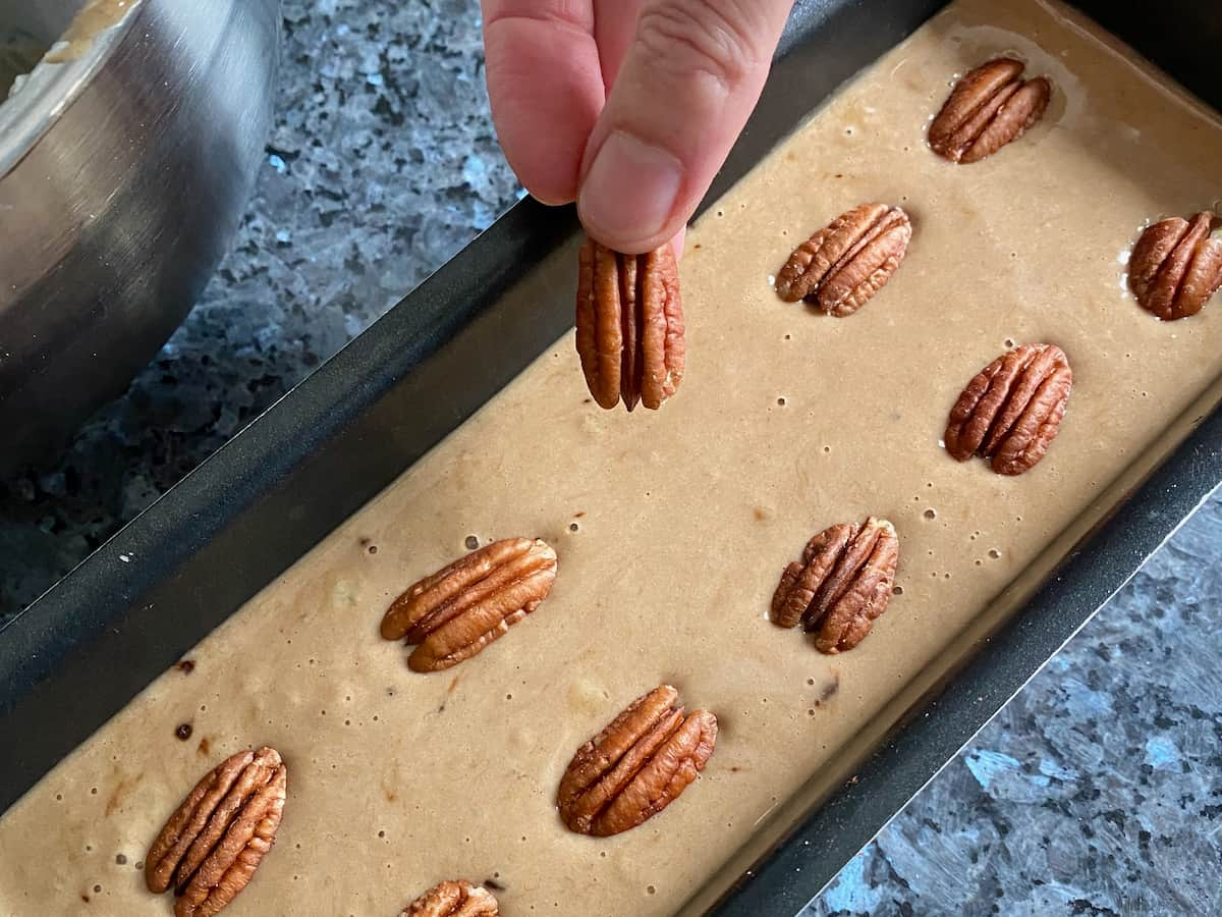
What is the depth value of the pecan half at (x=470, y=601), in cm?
32.4 cm
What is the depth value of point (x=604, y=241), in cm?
29.8 cm
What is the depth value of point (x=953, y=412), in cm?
34.0 cm
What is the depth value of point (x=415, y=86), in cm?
38.4 cm
